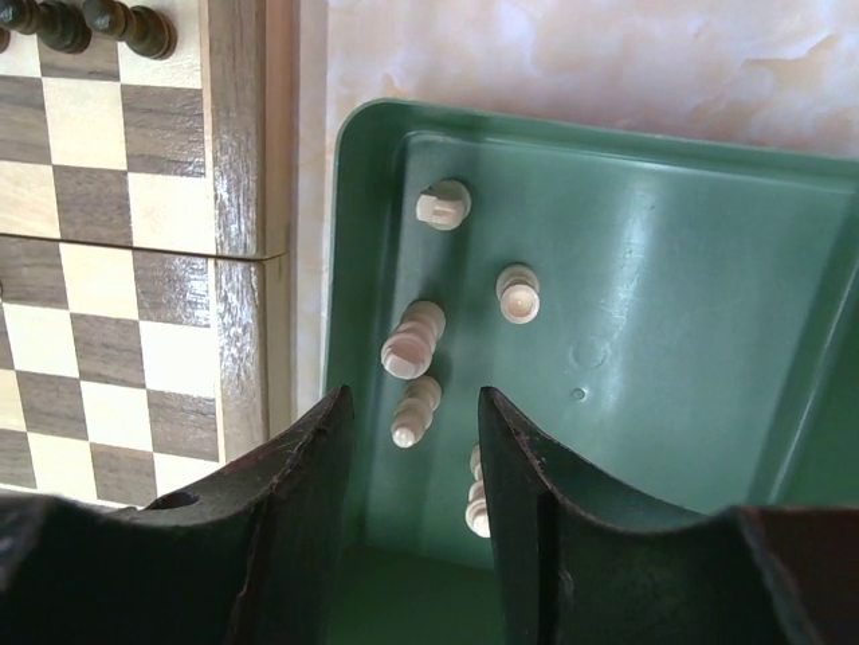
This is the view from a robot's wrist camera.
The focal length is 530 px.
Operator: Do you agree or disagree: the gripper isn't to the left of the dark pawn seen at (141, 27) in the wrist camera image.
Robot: Agree.
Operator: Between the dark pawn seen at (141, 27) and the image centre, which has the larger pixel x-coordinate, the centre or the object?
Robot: The centre.
